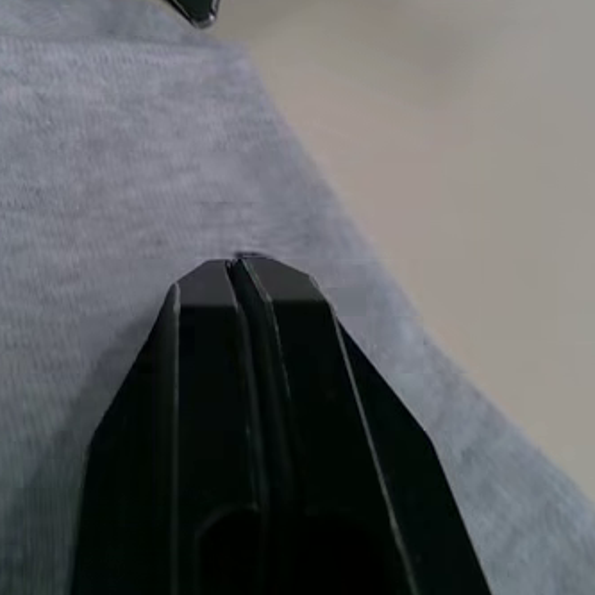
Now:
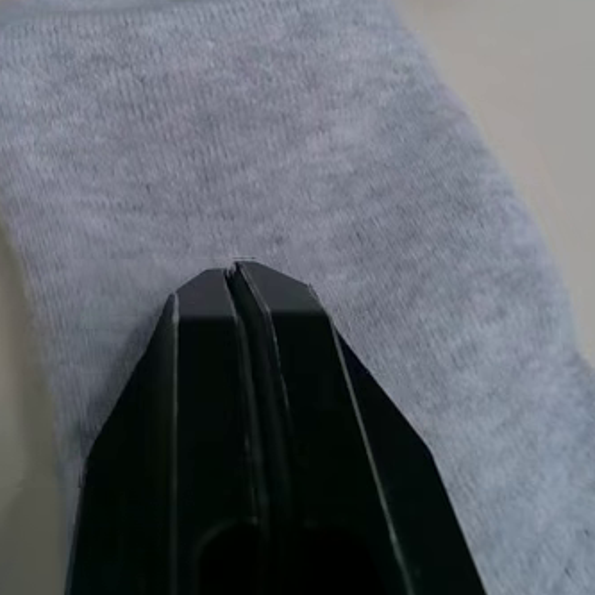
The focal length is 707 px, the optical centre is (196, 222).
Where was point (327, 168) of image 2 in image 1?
[195, 198]
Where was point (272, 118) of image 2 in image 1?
[146, 151]
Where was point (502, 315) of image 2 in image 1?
hidden
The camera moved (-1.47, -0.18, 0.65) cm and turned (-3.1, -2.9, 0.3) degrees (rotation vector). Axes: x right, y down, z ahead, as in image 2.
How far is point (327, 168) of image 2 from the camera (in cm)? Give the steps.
Same point in image 1: (195, 198)
Lens distortion: small
With the camera's turn undone = (195, 198) rotated by (3.1, 2.9, -0.3) degrees = (231, 159)
Parallax in x = 231 − 327 = -96 px
Pixels from centre = 231 − 196 = 35 px
Depth = (focal length × move right − pixels from centre × move ahead) / parallax = (707 × (-1.47) − 35 × 0.65) / (-96) = (-1039.29 − 22.75) / (-96) = -1062.04 / (-96) = 11.1 cm
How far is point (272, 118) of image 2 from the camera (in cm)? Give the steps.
Same point in image 1: (146, 151)
Lens distortion: small
With the camera's turn undone = (146, 151) rotated by (3.1, 2.9, -0.3) degrees = (181, 112)
Parallax in x = 181 − 272 = -91 px
Pixels from centre = 181 − 196 = -15 px
Depth = (focal length × move right − pixels from centre × move ahead) / parallax = (707 × (-1.47) − (-15) × 0.65) / (-91) = (-1039.29 − (-9.75)) / (-91) = -1029.54 / (-91) = 11.3 cm
